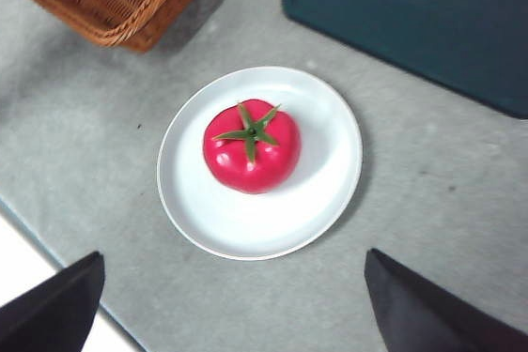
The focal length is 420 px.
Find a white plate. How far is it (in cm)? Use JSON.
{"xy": [234, 224], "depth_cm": 37.3}
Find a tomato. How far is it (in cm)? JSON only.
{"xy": [251, 142], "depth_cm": 33.0}
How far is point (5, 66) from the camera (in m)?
0.547
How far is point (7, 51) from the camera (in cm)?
55.6
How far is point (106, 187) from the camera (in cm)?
43.1
